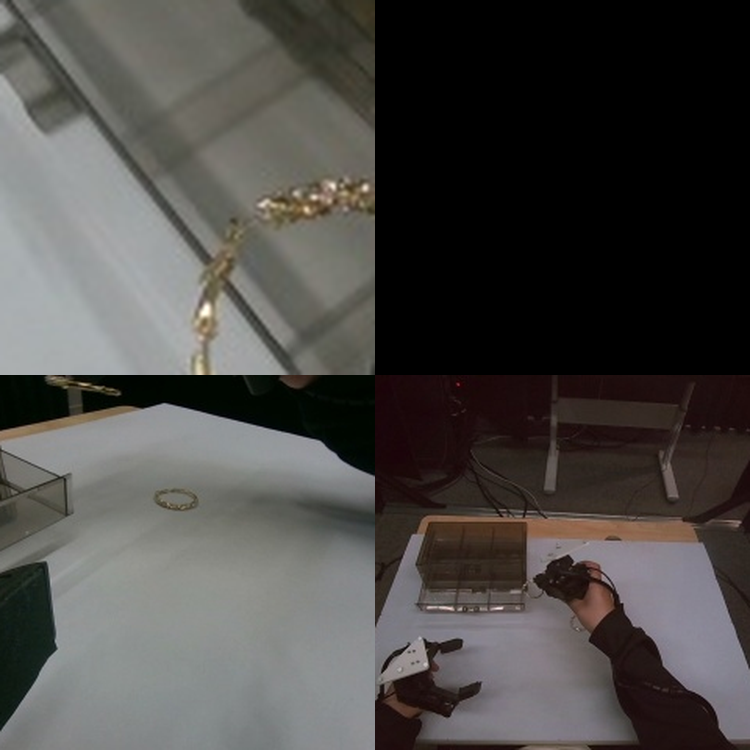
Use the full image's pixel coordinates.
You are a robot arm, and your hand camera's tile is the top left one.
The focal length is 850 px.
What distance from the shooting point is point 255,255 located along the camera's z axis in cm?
24.3

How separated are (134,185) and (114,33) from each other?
63 millimetres

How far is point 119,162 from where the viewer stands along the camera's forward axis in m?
0.272

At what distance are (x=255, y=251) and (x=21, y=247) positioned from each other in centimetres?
6.6

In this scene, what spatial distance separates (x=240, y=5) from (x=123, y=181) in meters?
0.075

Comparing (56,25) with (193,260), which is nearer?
(193,260)

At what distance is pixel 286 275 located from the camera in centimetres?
23.7

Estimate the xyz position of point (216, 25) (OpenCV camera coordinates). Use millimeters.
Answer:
(11, -54, 295)

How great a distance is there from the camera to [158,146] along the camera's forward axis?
27.2 centimetres

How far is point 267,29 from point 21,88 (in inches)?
3.51

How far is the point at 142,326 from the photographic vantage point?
0.239m

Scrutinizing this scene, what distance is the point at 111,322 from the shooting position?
24.1cm

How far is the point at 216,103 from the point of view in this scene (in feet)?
0.908

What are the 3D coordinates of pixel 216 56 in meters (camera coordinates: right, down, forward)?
(0.011, -0.043, 0.288)

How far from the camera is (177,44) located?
0.964ft

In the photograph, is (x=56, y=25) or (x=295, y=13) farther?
(x=56, y=25)

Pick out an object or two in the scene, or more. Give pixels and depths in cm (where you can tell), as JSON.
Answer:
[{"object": "gold bracelet", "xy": [228, 349]}, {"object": "open drawer", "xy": [193, 95], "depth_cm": 28.1}]
